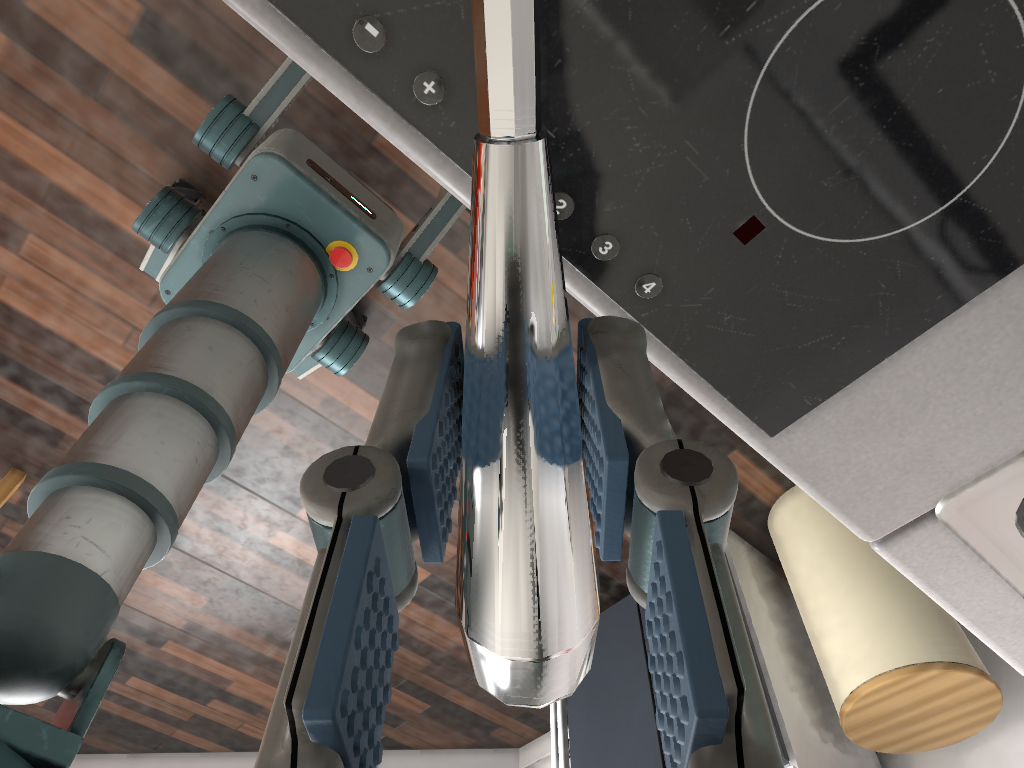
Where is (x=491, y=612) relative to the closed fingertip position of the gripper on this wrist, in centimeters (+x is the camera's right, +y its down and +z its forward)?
(-0.6, 4.5, 1.4)

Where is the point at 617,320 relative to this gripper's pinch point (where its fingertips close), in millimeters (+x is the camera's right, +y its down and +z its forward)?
(19, -18, 1)

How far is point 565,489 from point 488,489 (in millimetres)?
15

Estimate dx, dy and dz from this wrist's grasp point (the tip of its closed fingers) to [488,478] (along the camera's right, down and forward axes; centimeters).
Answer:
(-0.6, 1.4, -0.1)

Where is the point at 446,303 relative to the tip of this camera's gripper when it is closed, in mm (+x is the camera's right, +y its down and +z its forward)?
(-143, -179, 1355)

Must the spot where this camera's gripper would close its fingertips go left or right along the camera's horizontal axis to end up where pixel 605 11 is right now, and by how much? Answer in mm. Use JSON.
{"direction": "right", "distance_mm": 47}

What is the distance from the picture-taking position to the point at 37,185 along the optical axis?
4.449ft

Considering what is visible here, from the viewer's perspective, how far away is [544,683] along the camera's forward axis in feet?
0.524

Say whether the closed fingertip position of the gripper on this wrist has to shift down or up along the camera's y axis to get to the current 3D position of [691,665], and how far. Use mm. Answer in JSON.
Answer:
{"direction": "down", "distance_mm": 26}

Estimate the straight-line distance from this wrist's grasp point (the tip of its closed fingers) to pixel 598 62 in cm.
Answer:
30.0

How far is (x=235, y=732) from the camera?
8.220 feet

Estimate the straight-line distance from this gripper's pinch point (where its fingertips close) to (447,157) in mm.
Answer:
303

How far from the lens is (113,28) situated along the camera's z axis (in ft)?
3.921

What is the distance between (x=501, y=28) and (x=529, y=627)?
0.115 m

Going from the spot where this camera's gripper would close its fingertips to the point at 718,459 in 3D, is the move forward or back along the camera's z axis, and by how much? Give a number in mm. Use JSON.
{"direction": "back", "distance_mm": 34}

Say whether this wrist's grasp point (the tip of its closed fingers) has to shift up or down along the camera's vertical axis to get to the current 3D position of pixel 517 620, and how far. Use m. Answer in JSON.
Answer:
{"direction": "down", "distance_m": 0.046}

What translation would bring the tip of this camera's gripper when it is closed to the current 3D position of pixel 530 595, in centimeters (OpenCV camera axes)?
(0.2, 4.0, 0.9)

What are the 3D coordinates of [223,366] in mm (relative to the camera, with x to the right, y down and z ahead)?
(-308, -19, 737)

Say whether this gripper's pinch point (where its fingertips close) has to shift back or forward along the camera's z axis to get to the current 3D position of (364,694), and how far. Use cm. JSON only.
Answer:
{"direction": "back", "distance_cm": 5.3}

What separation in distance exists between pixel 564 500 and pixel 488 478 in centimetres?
1.6
